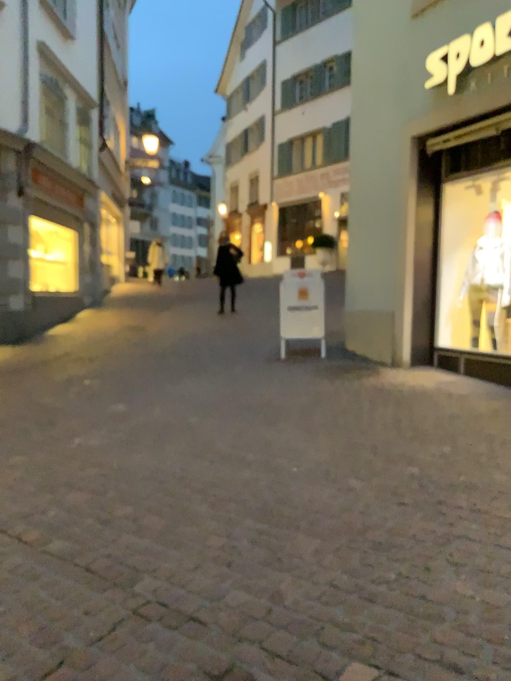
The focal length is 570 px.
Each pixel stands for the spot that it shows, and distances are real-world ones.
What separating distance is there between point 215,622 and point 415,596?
0.73 meters

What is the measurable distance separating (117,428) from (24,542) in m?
1.71

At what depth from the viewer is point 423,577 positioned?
2211 mm

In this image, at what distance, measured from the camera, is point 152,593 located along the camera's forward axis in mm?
2221

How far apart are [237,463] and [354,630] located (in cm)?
172

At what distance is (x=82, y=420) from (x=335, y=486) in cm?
238

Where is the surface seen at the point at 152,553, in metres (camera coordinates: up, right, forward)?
(-0.97, -0.45, 2.53)

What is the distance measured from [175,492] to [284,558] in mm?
958

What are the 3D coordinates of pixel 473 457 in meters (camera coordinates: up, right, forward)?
(-0.74, 1.31, 3.43)

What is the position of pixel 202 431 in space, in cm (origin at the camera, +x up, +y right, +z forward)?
(-72, -38, 424)

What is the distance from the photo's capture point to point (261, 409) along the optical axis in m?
4.65

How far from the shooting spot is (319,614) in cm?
202

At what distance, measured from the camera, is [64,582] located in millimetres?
2346

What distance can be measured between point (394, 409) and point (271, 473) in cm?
157

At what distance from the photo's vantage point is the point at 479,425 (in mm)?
4023

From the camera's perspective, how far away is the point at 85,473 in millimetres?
3553

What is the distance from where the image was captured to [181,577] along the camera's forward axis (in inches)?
91.2

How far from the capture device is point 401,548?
2.44 metres
